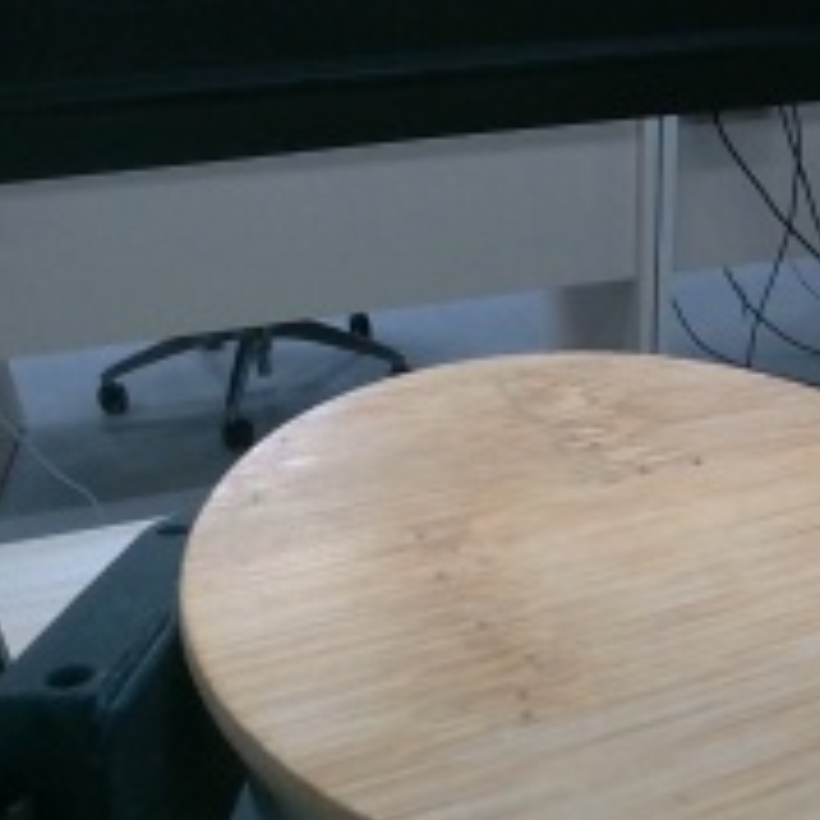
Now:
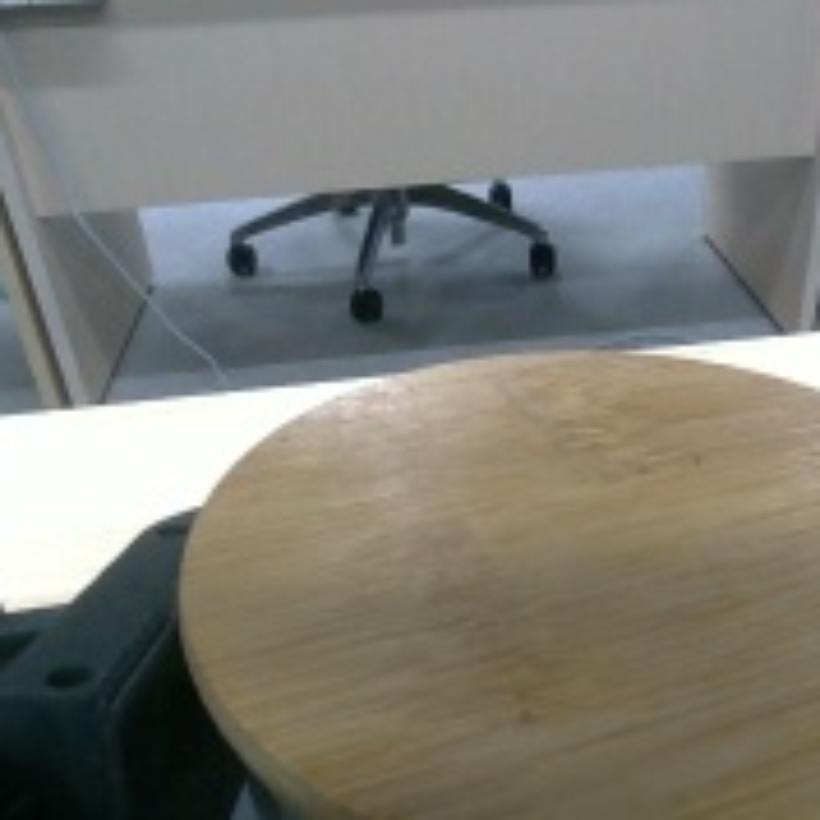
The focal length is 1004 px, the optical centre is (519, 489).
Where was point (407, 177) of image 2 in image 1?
[269, 316]
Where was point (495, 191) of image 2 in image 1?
[353, 320]
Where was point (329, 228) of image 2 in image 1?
[196, 362]
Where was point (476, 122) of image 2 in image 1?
[331, 264]
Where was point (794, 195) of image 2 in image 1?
[622, 311]
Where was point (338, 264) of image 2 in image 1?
[208, 397]
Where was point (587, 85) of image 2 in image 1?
[428, 228]
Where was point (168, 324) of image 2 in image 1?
[44, 463]
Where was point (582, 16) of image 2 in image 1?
[419, 170]
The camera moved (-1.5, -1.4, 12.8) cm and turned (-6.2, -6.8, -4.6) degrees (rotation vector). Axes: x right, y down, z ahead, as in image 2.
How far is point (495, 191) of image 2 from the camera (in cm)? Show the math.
In image 1: (353, 320)
Lens distortion: small
Without the rotation = (353, 320) rotated by (6.2, 6.8, 4.6) degrees = (490, 200)
Disparity in y = 200 − 191 = 9 px, too small to triangulate
Depth by eye ≈ 232.0 cm
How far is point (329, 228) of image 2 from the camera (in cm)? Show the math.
In image 1: (196, 362)
Lens distortion: small
Without the rotation = (196, 362) rotated by (6.2, 6.8, 4.6) degrees = (333, 234)
Disparity in y = 234 − 228 = 6 px, too small to triangulate
Depth by eye ≈ 226.5 cm
